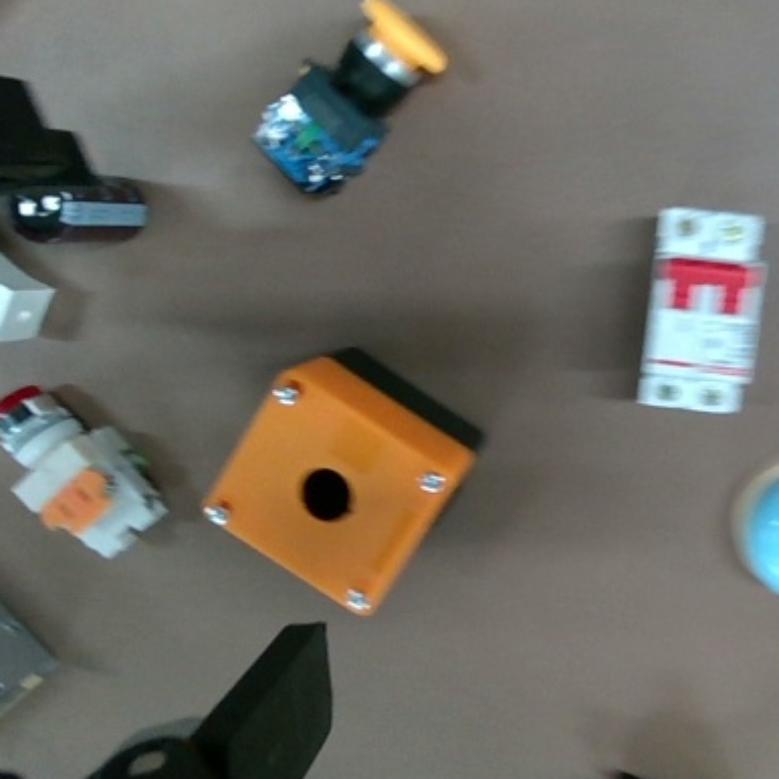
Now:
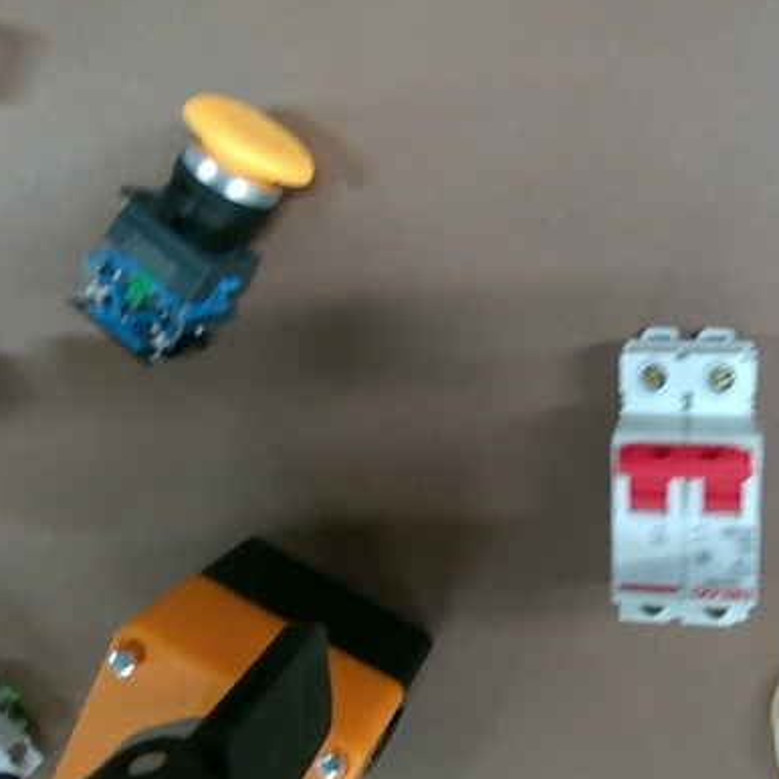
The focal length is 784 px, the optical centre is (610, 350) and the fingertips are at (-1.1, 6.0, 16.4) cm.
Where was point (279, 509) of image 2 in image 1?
[378, 325]
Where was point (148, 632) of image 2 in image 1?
[303, 377]
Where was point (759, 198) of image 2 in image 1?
[764, 123]
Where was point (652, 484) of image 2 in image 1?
[682, 287]
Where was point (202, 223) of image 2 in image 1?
[364, 90]
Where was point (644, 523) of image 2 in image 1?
[671, 317]
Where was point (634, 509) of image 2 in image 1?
[666, 306]
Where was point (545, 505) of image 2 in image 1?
[587, 337]
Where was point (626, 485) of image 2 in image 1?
[662, 287]
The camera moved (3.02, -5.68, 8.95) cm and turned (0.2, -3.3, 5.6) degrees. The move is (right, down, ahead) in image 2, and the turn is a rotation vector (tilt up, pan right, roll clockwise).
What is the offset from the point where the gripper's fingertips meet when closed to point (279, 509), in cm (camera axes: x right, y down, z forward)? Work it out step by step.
In image 1: (378, 325)
Lens distortion: small
Without the rotation = (378, 325) rotated by (-0.2, 3.3, -5.6) degrees = (425, 348)
Parallax in y = 348 - 509 = -161 px
Pixels from centre = 348 - 350 = -2 px
Depth = (focal length * move down - pixels from centre * move ahead) / parallax = (784 * (-5.68) - (-2) * 8.95) / (-161) = (-4453.12 - (-17.9)) / (-161) = -4435.22 / (-161) = 27.5 cm
Right of the camera = (x - centre x) * depth / focal length = (279 - 610) * 27.5 / 784 = -11.6 cm
Down from the camera = (y - centre y) * depth / focal length = (509 - 350) * 27.5 / 784 = 5.6 cm
Offset = (right, down, depth) - fingertips = (-11.6, 5.6, 27.5) - (-1.1, 6.0, 16.4) = (-10.5, -0.4, 11.1) cm
Between the fingers? no
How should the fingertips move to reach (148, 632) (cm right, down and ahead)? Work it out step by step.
In image 1: (303, 377)
Lens distortion: small
Without the rotation = (303, 377) rotated by (-0.2, 3.3, -5.6) degrees = (358, 406)
Parallax in y = 406 - 632 = -226 px
Pixels from centre = 406 - 350 = 56 px
Depth = (focal length * move down - pixels from centre * move ahead) / parallax = (784 * (-5.68) - 56 * 8.95) / (-226) = (-4453.12 - 501.2) / (-226) = -4954.32 / (-226) = 21.9 cm
Right of the camera ≈ -13.1 cm
Down from the camera ≈ 8.0 cm
Offset = (right, down, depth) - fingertips = (-13.1, 8.0, 21.9) - (-1.1, 6.0, 16.4) = (-12.0, 2.0, 5.5) cm
Between the fingers? no
